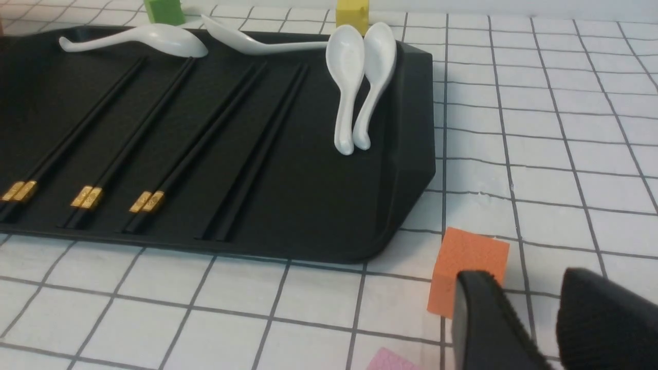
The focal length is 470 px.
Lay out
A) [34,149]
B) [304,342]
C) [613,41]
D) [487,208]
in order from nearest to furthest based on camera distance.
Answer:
[304,342]
[487,208]
[34,149]
[613,41]

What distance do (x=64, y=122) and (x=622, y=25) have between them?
61.9cm

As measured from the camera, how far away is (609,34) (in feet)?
1.76

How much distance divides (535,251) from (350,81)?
8.92 inches

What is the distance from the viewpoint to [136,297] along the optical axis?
0.29 m

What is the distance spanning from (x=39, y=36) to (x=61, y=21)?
98mm

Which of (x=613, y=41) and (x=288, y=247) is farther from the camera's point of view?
(x=613, y=41)

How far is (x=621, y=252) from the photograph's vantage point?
304mm

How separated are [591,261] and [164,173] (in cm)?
31.8

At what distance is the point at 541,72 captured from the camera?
0.48 m

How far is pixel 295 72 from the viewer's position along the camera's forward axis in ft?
1.64

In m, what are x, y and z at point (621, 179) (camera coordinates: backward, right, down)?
(-0.356, 0.215, -0.011)

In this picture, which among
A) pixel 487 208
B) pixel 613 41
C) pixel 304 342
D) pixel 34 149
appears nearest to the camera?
pixel 304 342

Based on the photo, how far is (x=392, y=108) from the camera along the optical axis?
409 millimetres

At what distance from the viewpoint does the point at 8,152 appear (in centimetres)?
41.6

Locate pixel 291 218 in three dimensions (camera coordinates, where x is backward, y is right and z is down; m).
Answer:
(-0.337, -0.034, 0.018)

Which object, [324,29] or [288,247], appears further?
[324,29]

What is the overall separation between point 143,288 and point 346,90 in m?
0.24

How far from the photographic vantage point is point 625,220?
1.065 ft

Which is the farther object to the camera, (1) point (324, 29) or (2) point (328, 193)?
(1) point (324, 29)

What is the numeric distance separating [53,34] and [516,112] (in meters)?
0.54

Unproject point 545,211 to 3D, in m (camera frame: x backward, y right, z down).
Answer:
(-0.333, 0.147, 0.013)

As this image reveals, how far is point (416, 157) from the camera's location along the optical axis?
0.34 m
